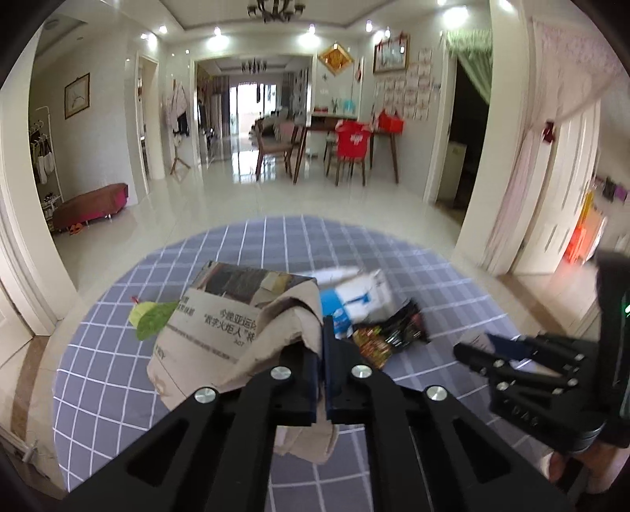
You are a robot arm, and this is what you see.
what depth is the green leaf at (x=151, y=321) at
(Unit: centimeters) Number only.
21.4
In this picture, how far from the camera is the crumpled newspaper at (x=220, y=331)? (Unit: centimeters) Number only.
12.4
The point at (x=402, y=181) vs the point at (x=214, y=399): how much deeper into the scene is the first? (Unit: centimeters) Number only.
281.4
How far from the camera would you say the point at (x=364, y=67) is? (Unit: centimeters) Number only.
296.9
